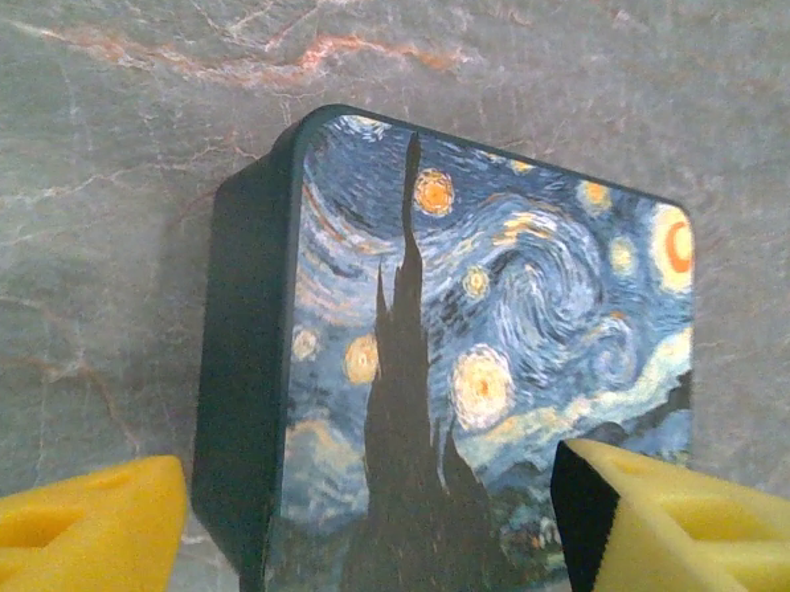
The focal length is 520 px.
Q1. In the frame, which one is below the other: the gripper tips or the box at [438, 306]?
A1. The gripper tips

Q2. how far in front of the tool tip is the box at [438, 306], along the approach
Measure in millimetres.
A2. 50 millimetres

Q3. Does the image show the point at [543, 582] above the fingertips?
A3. No

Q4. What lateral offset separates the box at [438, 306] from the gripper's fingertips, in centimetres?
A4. Right 1.9 centimetres

